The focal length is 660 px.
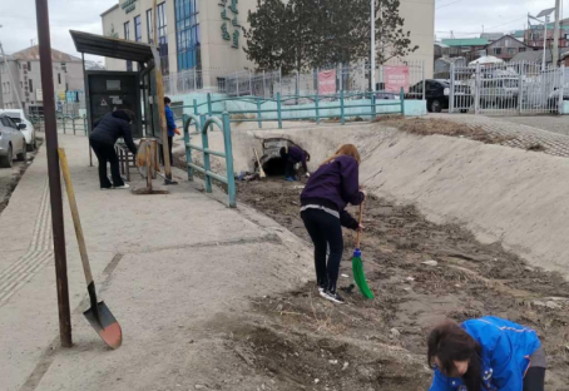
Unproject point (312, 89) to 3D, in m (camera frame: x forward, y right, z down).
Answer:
(25.87, 1.12, -4.11)

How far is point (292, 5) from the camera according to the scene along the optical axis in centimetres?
3601

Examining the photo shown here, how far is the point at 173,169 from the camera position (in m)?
15.3

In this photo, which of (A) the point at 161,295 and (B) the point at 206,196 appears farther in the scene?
(B) the point at 206,196

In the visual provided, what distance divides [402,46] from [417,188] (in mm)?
30685

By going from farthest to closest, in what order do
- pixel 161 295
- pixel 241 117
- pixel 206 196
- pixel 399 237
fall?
1. pixel 241 117
2. pixel 206 196
3. pixel 399 237
4. pixel 161 295

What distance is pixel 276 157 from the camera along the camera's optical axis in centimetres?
1549

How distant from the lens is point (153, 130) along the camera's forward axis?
46.0ft

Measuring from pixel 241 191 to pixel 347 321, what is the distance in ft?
26.9

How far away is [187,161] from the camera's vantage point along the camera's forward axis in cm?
1222

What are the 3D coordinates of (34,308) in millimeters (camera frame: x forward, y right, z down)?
(5060, -1859, 852)

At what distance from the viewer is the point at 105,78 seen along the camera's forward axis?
14845 millimetres

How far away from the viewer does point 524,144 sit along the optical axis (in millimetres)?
10936

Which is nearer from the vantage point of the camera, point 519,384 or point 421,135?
point 519,384

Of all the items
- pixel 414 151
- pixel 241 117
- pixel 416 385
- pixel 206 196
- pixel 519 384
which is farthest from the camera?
pixel 241 117

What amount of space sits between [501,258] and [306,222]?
9.77 ft

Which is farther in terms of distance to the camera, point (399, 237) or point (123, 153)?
point (123, 153)

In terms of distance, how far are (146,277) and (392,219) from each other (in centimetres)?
518

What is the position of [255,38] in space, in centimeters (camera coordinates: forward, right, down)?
(3657, -155, -851)

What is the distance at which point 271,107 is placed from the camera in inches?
1068

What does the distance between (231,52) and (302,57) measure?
6.31 m

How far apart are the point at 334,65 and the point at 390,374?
32685 millimetres

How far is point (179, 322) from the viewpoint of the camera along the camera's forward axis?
4.50 m
